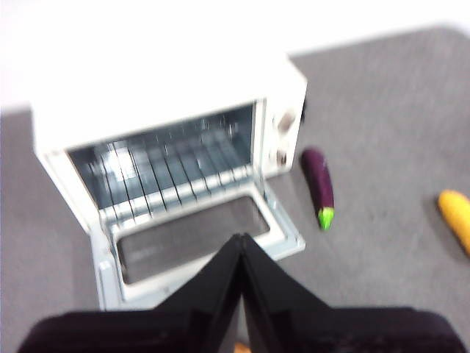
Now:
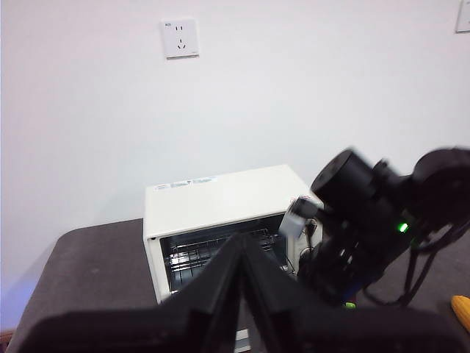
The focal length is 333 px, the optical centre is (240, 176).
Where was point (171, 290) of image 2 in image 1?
[99, 209]
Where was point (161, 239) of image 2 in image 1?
[68, 151]
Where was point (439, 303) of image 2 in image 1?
[423, 200]
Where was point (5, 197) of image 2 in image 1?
out of view
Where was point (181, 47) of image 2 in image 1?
out of view
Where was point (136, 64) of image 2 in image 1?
out of view
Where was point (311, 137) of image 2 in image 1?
out of view
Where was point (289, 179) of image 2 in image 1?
[255, 47]
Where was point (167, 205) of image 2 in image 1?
[70, 95]
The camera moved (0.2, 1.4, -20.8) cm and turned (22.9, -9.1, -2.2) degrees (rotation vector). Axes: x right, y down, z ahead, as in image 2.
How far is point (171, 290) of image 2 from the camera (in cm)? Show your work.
Same point in image 1: (99, 209)
Lens distortion: small
With the camera's turn undone = (99, 209) rotated by (-22.9, 9.1, 2.2) degrees = (141, 346)
Shift in y = 346 - 290 = 56 px
Pixels from centre = 346 - 176 = 170 px
Depth = (focal length · move down - pixels from centre · move ahead) / shift = (333 · 1.4 - 170 · (-20.8)) / 56 = (466.2 - (-3536)) / 56 = 4002.2 / 56 = 71.5 cm
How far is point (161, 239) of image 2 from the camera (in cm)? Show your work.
Same point in image 1: (68, 151)
Lens distortion: small
With the camera's turn undone = (68, 151) rotated by (-22.9, 9.1, 2.2) degrees = (123, 280)
Shift in y = 280 - 239 = 41 px
Pixels from centre = 280 - 176 = 104 px
Depth = (focal length · move down - pixels from centre · move ahead) / shift = (333 · 1.4 - 104 · (-20.8)) / 41 = (466.2 - (-2163.2)) / 41 = 2629.4 / 41 = 64.1 cm
